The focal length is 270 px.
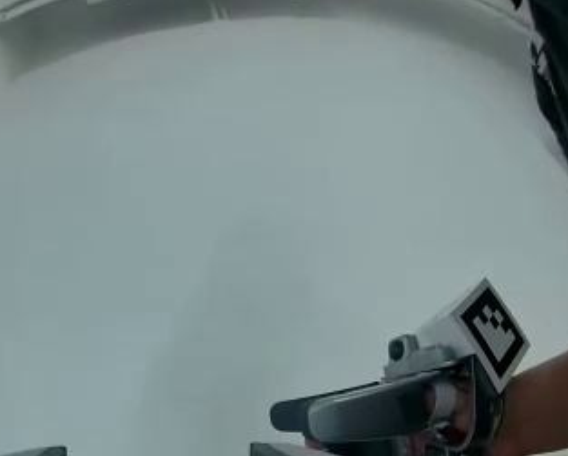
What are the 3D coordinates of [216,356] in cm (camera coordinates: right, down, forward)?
(-16.2, 33.8, 65.9)

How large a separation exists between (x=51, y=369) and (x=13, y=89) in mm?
1542

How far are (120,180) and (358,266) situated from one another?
0.808m

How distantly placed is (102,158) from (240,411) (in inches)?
38.04

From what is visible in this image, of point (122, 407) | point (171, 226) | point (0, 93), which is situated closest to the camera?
point (122, 407)

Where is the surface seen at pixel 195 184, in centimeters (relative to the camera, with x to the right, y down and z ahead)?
(-27.4, -14.9, 87.4)

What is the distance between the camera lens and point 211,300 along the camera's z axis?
722mm

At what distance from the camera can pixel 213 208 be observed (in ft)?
2.783

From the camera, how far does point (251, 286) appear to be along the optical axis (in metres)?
0.765

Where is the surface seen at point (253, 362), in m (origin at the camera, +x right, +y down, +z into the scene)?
(-0.065, 0.351, 0.674)

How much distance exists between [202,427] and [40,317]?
2.029ft

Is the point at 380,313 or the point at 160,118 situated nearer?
the point at 380,313

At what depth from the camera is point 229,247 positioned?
0.801 m

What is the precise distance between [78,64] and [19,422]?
165.5 cm

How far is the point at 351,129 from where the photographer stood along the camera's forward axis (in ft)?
3.597

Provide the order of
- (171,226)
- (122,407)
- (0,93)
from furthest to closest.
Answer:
(0,93), (171,226), (122,407)

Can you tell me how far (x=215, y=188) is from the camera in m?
0.880

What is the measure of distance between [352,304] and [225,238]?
0.412m

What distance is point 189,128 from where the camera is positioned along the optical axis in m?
0.977

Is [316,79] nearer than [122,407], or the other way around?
[122,407]

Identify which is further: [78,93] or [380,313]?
[78,93]

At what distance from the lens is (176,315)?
68.4 cm

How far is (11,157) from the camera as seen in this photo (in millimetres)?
822
